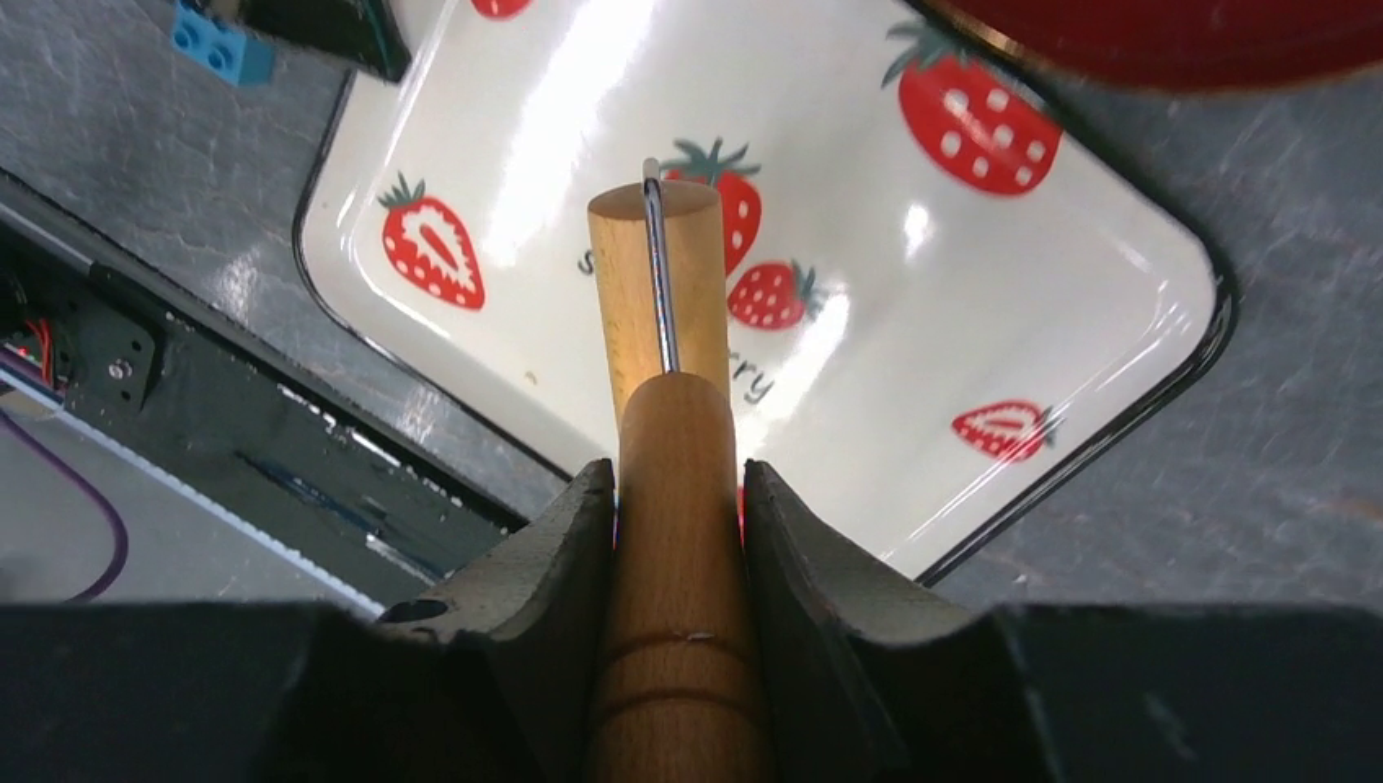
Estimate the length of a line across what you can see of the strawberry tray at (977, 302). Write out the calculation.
True span ≈ 38.6 cm
Edges: (340, 116), (1193, 378)
Apparent span = √((1193 − 340)² + (378 − 116)²) = 892 px
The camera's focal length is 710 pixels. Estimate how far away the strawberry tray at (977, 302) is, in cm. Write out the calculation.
Depth = focal length × true span ÷ apparent span = 710 × 38.6 ÷ 892 = 30.7 cm
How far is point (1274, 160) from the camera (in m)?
0.257
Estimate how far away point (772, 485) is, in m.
0.124
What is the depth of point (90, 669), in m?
0.032
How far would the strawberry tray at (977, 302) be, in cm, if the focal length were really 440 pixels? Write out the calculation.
Depth = focal length × true span ÷ apparent span = 440 × 38.6 ÷ 892 = 19.0 cm
